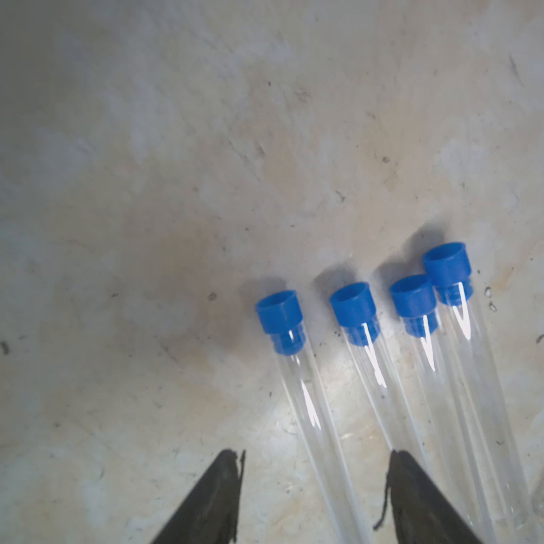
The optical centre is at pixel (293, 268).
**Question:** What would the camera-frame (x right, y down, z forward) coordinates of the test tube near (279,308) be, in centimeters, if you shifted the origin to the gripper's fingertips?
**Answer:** [-0.9, -4.3, 1.2]

